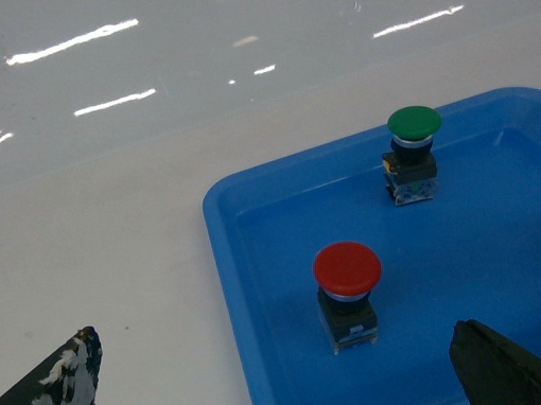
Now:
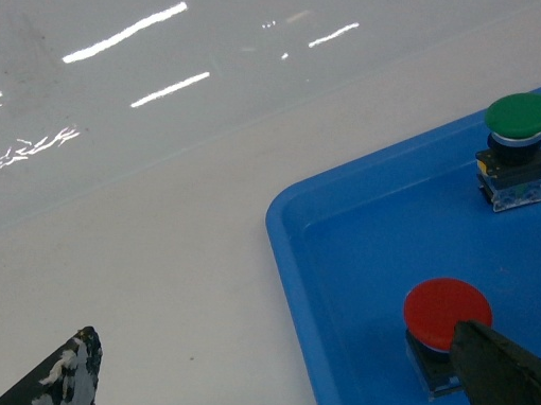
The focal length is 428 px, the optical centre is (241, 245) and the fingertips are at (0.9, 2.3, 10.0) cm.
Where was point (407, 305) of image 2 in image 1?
[317, 262]
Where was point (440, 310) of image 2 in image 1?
[343, 265]
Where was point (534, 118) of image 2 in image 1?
[424, 124]
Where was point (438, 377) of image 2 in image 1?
[340, 328]
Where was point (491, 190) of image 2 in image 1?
[394, 186]
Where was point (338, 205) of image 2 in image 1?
[268, 196]
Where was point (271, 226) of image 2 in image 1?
[207, 211]
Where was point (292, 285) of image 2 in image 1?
[224, 263]
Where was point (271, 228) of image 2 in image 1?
[207, 212]
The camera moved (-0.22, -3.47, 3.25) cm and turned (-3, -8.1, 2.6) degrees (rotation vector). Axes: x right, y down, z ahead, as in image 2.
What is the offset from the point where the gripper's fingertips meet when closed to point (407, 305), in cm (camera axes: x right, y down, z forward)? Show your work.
In image 1: (317, 262)
Lens distortion: small
With the camera's turn undone = (317, 262) rotated by (3, 8.1, -2.6) degrees = (382, 235)
Disparity in y = 235 - 305 = -70 px
Pixels from centre = 235 - 245 = -10 px
Depth = (focal length × move down - pixels from centre × move ahead) / disparity = (428 × (-3.47) - (-10) × 3.25) / (-70) = (-1485.16 - (-32.5)) / (-70) = -1452.66 / (-70) = 20.8 cm
Right of the camera = (x - centre x) × depth / focal length = (407 - 241) × 20.8 / 428 = 8.1 cm
Down from the camera = (y - centre y) × depth / focal length = (305 - 245) × 20.8 / 428 = 2.9 cm
Offset = (right, down, depth) - fingertips = (8.1, 2.9, 20.8) - (0.9, 2.3, 10.0) = (7.2, 0.6, 10.8) cm
Would the fingertips close on that exact spot? no
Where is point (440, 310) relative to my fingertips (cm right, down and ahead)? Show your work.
In image 1: (343, 265)
Lens distortion: small
With the camera's turn undone = (343, 265) rotated by (3, 8.1, -2.6) degrees = (410, 237)
Disparity in y = 237 - 310 = -73 px
Pixels from centre = 237 - 245 = -8 px
Depth = (focal length × move down - pixels from centre × move ahead) / disparity = (428 × (-3.47) - (-8) × 3.25) / (-73) = (-1485.16 - (-26)) / (-73) = -1459.16 / (-73) = 20.0 cm
Right of the camera = (x - centre x) × depth / focal length = (440 - 241) × 20.0 / 428 = 9.3 cm
Down from the camera = (y - centre y) × depth / focal length = (310 - 245) × 20.0 / 428 = 3.0 cm
Offset = (right, down, depth) - fingertips = (9.3, 3.0, 20.0) - (0.9, 2.3, 10.0) = (8.4, 0.7, 10.0) cm
Would the fingertips close on that exact spot? no
